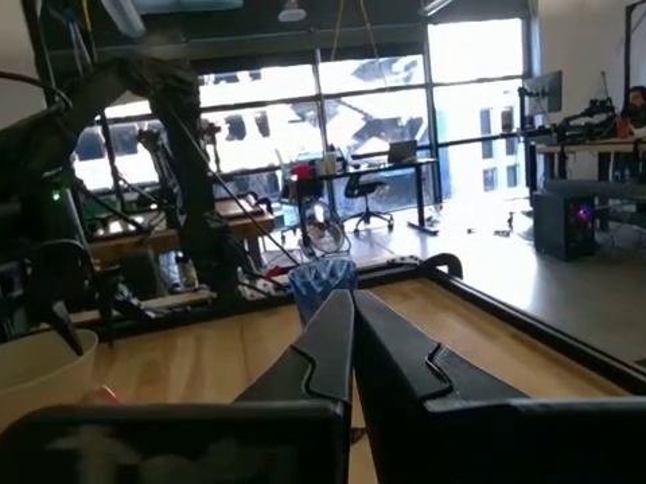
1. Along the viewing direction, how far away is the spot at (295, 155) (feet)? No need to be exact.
15 feet
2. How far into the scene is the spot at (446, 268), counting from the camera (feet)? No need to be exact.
3 feet
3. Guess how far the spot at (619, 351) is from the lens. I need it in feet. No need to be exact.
7 feet
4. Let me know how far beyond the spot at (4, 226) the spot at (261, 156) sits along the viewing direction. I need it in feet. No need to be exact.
14 feet
